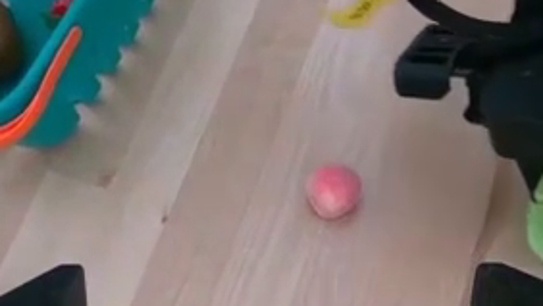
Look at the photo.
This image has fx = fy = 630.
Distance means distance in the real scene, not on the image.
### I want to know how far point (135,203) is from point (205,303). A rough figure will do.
roughly 3 inches

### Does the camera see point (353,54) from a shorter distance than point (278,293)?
no

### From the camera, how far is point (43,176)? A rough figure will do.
roughly 16 inches

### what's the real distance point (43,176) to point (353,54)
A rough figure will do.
roughly 9 inches

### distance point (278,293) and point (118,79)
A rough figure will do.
roughly 7 inches

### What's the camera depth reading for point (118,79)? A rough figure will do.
roughly 17 inches

